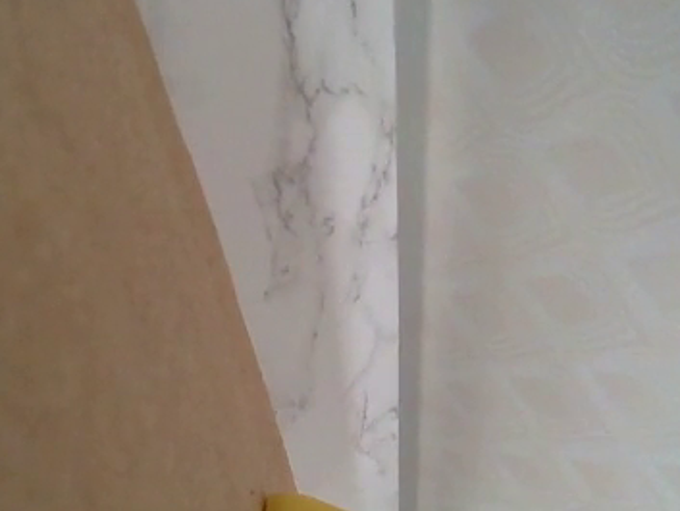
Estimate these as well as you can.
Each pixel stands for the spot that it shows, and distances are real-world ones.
distance from pixel (424, 413) to pixel (507, 22)?
=> approximately 239mm
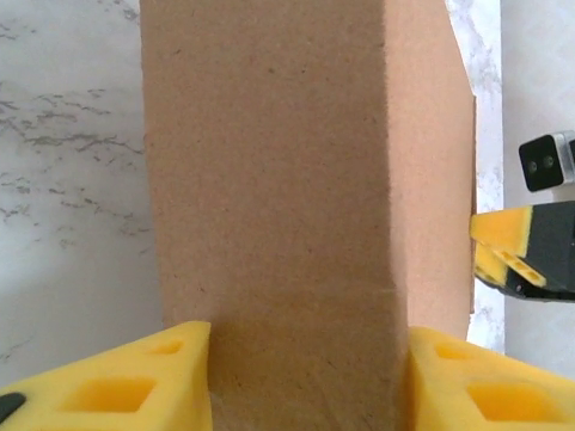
distance from pixel (381, 128) to pixel (430, 402)?
=> approximately 43mm
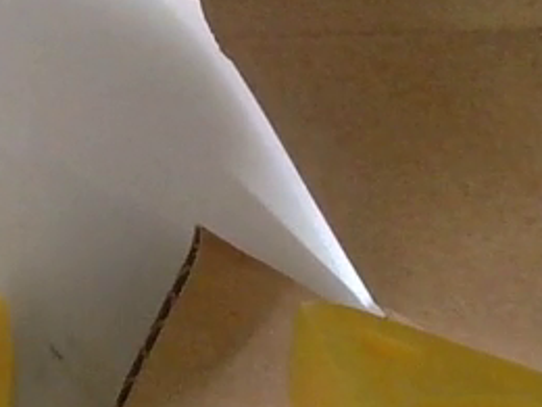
distance from pixel (182, 213) to pixel (484, 393)?
=> approximately 44mm
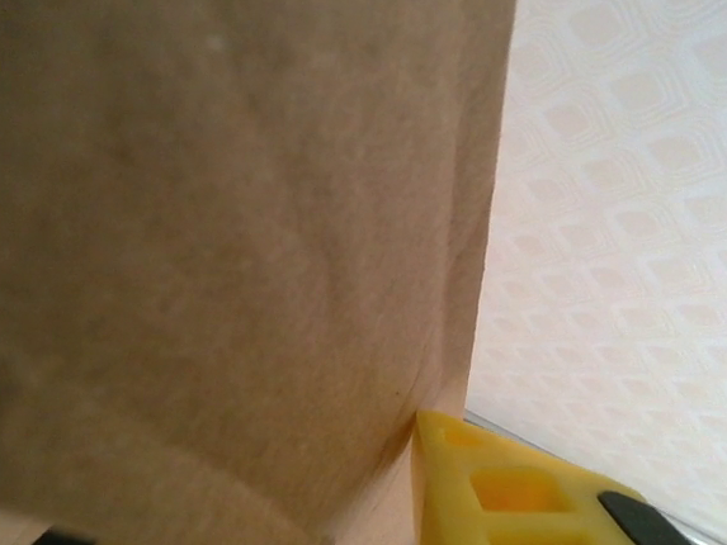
distance from pixel (222, 228) to pixel (509, 171)?
=> approximately 379mm
